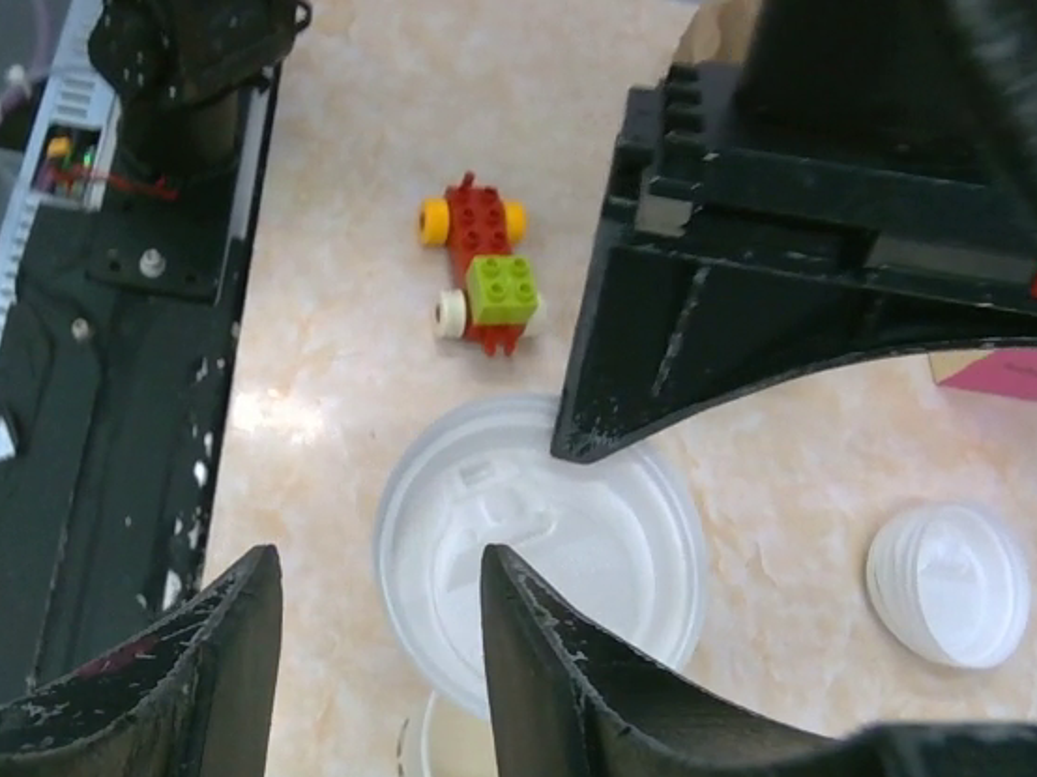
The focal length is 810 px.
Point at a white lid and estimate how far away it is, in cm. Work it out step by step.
Location: (598, 519)
Opposite edges: (381, 587), (692, 503)
Span in the image = sqrt((692 - 381)**2 + (587 - 503)**2) = 322 px
Real span ~ 9.1 cm
Distance from the camera = focal length * real span / span in the image = 810 * 9.1 / 322 = 22.9 cm
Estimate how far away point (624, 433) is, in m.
0.218
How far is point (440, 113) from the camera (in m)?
0.540
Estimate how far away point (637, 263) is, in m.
0.183
